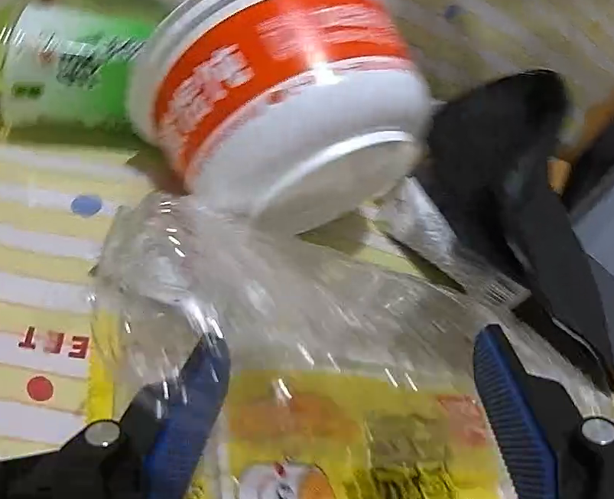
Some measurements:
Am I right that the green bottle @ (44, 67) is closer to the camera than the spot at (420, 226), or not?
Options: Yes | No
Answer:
Yes
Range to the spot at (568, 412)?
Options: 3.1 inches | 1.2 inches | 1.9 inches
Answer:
3.1 inches
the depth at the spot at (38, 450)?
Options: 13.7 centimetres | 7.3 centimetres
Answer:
13.7 centimetres
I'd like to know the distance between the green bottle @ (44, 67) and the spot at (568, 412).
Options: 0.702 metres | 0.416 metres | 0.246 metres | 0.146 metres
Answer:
0.246 metres
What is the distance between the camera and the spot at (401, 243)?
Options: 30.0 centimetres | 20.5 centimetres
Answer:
30.0 centimetres
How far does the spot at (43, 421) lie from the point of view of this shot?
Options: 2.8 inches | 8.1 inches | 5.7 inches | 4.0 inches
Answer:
5.7 inches
